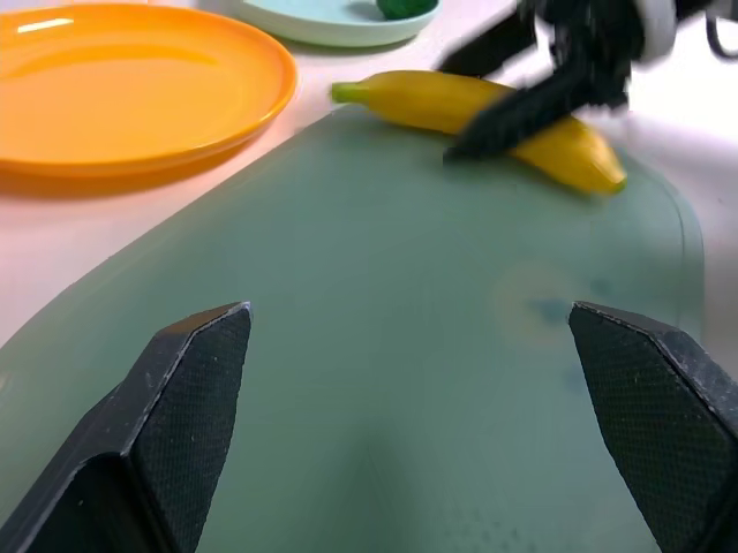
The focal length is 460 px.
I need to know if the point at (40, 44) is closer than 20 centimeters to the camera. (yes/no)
No.
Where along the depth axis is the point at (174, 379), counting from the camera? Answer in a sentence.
That's 6.6 centimeters.
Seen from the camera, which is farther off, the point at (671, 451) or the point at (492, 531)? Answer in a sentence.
That would be the point at (492, 531).
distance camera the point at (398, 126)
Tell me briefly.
26.6 centimeters, roughly.
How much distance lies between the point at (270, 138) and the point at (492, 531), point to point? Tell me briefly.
Around 21.9 centimeters, point to point.
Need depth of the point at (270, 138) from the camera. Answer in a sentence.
It's 25.7 centimeters away.
